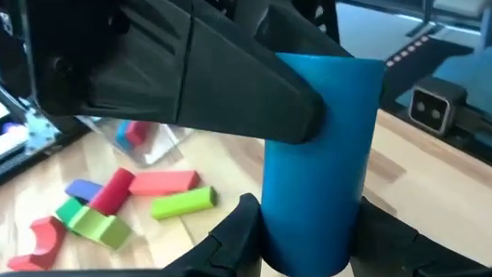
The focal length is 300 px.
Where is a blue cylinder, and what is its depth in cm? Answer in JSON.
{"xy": [315, 170], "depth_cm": 7.7}
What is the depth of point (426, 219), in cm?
27.4
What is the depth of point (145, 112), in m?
0.090
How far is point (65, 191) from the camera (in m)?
0.432
